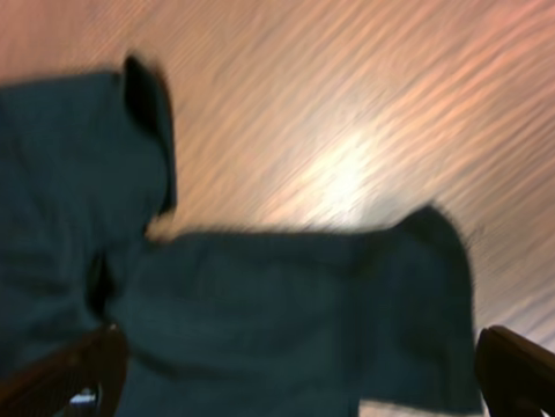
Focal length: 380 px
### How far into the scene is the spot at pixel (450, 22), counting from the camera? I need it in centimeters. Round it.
Estimated at 25 cm.

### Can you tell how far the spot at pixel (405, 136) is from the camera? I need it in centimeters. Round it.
The depth is 27 cm.

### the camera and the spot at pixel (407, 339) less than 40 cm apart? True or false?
True.

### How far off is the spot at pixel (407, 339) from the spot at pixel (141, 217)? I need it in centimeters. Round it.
Looks like 24 cm.

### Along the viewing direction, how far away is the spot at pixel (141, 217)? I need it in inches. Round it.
About 13 in from the camera.

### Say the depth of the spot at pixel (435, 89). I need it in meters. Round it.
That's 0.26 m.

